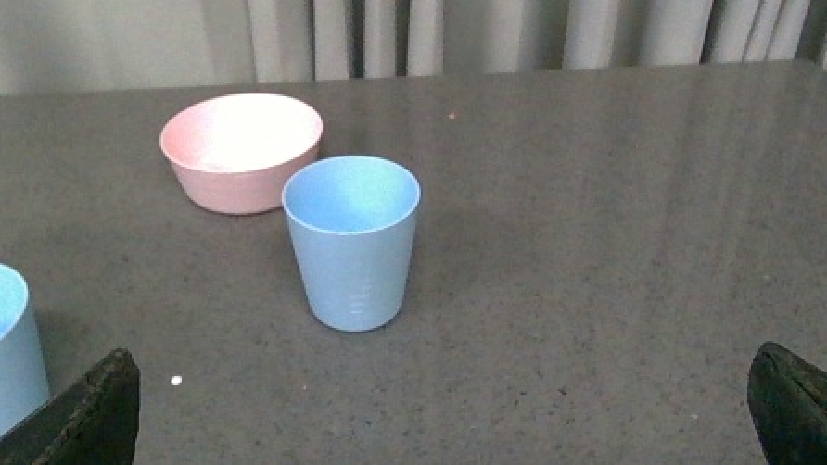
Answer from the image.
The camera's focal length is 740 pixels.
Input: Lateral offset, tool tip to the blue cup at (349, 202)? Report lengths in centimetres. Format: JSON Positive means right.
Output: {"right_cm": -2.8}
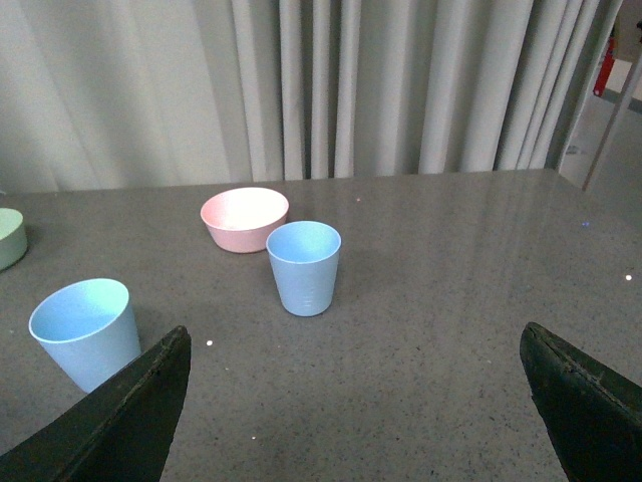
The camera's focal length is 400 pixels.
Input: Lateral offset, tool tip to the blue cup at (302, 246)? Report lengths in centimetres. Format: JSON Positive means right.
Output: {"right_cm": -3.0}
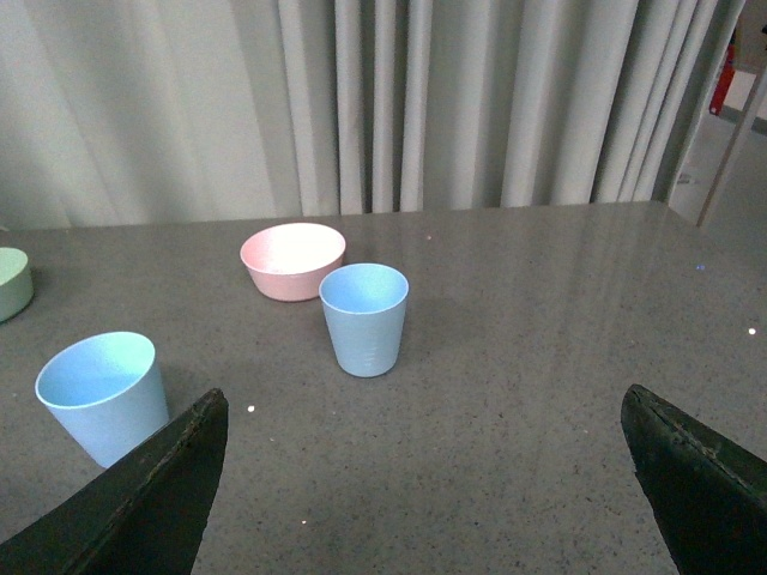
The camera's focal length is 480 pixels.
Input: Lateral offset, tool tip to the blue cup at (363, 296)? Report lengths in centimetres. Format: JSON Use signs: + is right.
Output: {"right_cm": -2.8}
